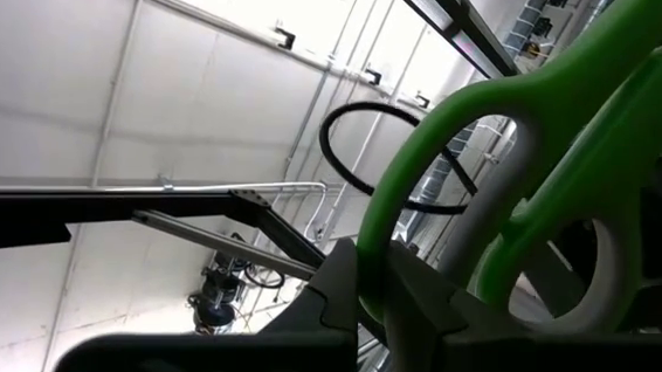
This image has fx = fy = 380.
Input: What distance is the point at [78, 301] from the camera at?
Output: 2.1 m.
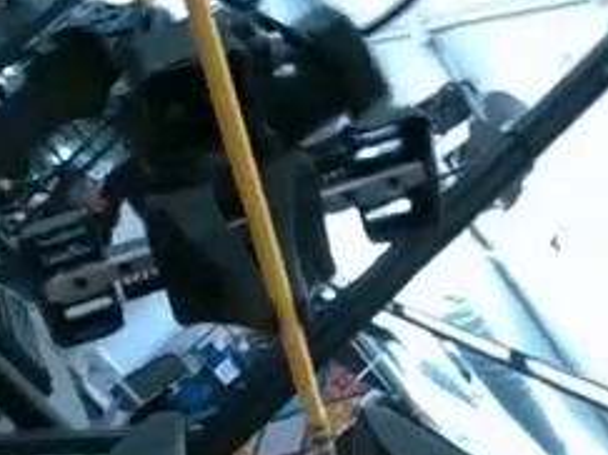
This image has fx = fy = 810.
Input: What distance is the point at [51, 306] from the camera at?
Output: 0.3 m.
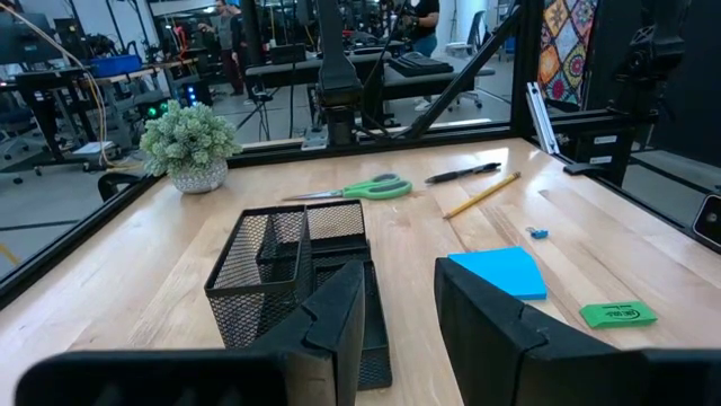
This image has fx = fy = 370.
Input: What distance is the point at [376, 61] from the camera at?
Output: 1.1 m.
